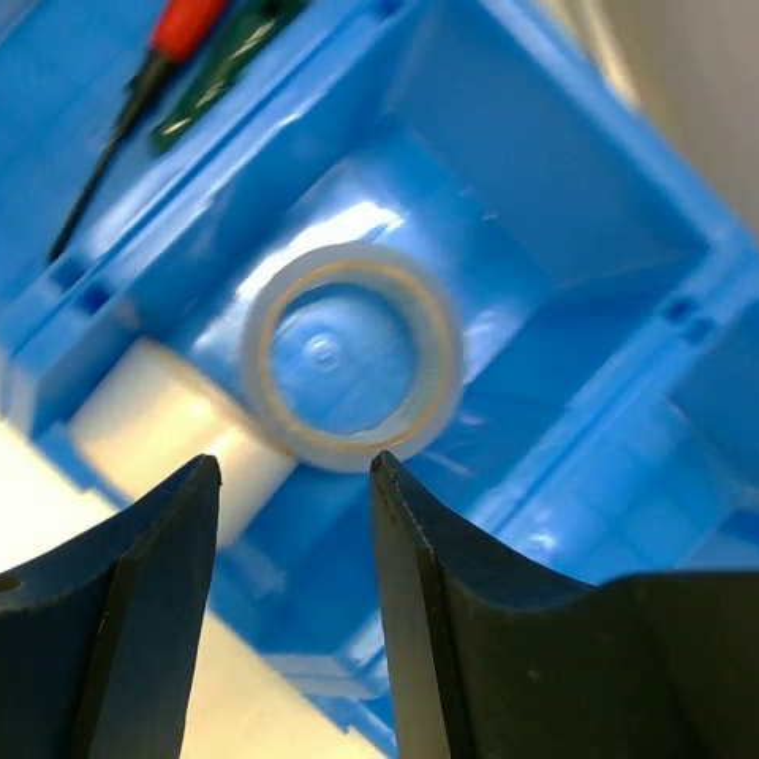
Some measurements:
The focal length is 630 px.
How far is the roll at <350, 358> from my fingertips? A rough figure will do. Tell me briefly. Answer: roughly 0.17 metres
pointing line of jaws within 0.04 metres of the pale cylinder at <169, 427> Answer: No
How big is the sideways gap from the hand to the red-handled screwdriver at <160, 48>, and which way? A rough figure will do. Tell me briefly. Answer: For the red-handled screwdriver at <160, 48>: 0.07 metres to the left.
how far till the fingertips are even with the red-handled screwdriver at <160, 48>
A rough figure will do. Tell me briefly. Answer: About 0.23 metres, forward only.
Is the pale cylinder at <169, 427> beyond where the jaws end up after a 0.13 metres advance along their pointing direction? Answer: No
